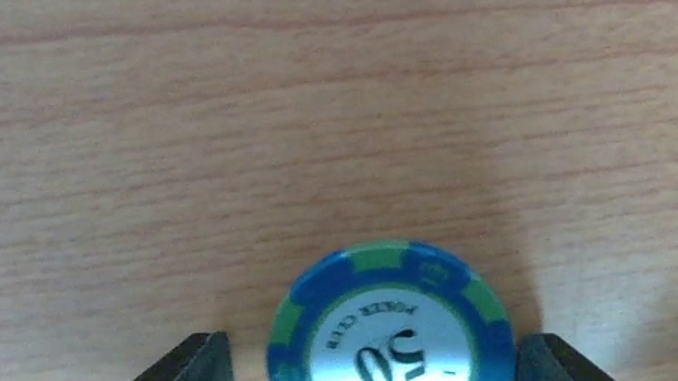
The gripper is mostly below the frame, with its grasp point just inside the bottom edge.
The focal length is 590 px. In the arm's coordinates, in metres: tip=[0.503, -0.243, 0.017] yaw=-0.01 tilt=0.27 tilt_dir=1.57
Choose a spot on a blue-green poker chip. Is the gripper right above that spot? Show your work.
Blue-green poker chip: at (392, 353)
Where the gripper would land: (375, 368)
Gap right in the image ≈ 0.003 m
Gap up in the image ≈ 0.005 m
Image right, in the arm's axes = (cos(yaw), sin(yaw)) = (cos(-0.01), sin(-0.01)) = (1.000, -0.010)
Image up, in the arm's axes = (-sin(yaw), cos(yaw)) = (0.010, 1.000)
Move = gap right × image right + gap up × image up = 0.003 × (1.000, -0.010) + 0.005 × (0.010, 1.000) = (0.003, 0.005) m
Target = tip + move = (0.503, -0.243) + (0.003, 0.005) = (0.506, -0.238) m
Distance to move = √(0.003² + 0.005²) = 0.006 m
Lined up (within 0.02 m)? 0.006 < 0.02, so yes
